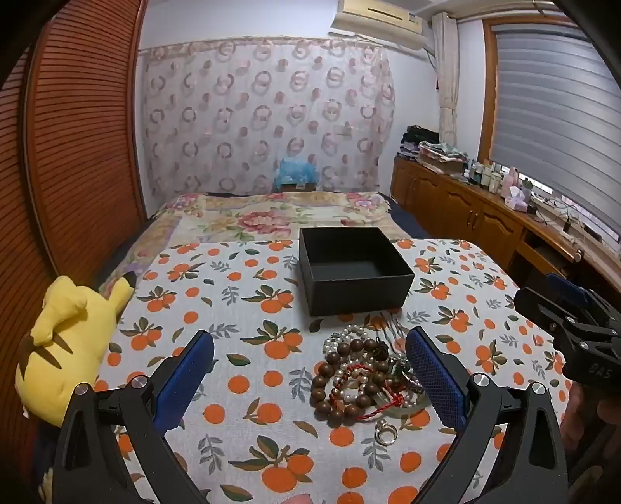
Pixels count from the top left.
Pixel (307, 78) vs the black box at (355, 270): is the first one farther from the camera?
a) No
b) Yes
b
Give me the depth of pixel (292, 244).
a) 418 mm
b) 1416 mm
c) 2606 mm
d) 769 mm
a
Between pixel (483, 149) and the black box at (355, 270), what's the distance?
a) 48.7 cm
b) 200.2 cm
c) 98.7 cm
b
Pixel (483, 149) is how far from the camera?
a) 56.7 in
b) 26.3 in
a
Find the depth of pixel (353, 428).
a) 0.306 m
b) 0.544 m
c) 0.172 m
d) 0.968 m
c
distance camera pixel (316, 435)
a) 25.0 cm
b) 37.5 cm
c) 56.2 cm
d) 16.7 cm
d
